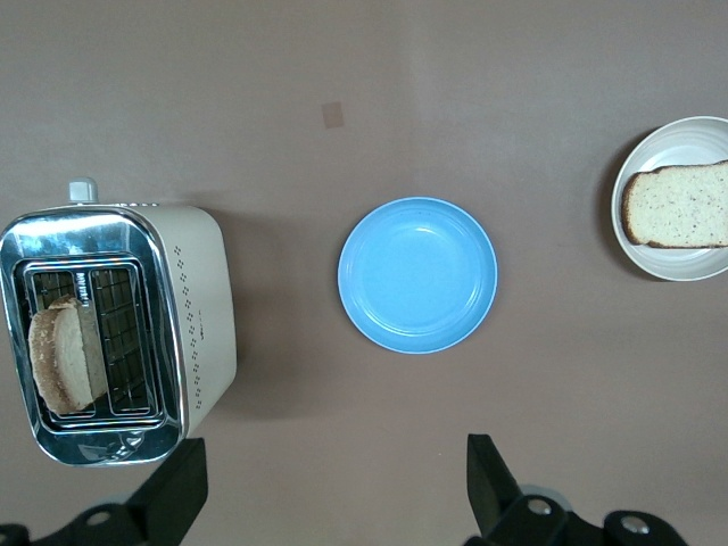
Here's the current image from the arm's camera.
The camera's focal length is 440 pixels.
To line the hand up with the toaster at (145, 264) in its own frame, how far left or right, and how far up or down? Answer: 0.189m left, 0.054m up
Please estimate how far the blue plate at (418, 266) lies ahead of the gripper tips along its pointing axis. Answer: about 0.406m
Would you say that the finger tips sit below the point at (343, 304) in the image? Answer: yes
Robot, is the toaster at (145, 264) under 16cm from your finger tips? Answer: no
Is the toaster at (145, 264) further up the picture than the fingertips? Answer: yes
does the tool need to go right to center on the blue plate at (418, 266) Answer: yes
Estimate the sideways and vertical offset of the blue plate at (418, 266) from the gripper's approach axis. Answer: 0.074m right, 0.041m up
